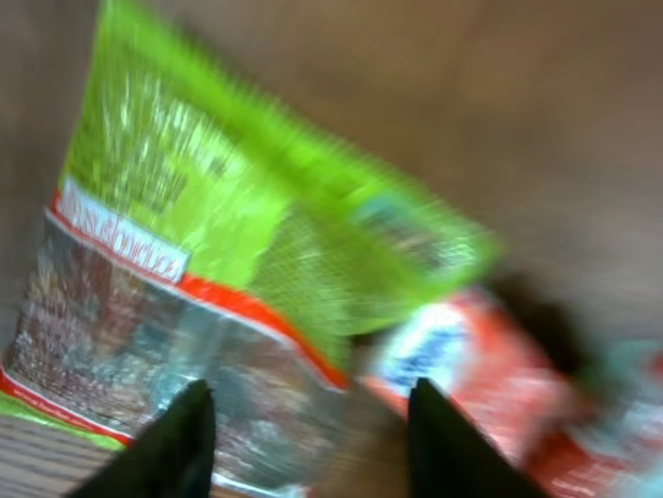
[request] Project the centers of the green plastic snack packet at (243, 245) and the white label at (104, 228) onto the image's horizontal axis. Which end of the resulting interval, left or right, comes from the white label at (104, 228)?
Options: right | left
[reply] left
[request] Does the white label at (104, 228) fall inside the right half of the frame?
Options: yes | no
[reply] no
